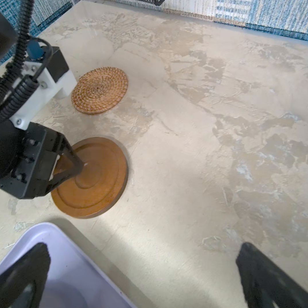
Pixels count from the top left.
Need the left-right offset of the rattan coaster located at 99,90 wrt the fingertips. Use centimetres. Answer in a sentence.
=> To be in line with the rattan coaster located at 99,90, the fingertips should slide 7.5 centimetres to the left.
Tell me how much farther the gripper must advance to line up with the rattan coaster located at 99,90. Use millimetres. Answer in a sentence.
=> The axial distance from the jaws to the rattan coaster located at 99,90 is 294 millimetres.
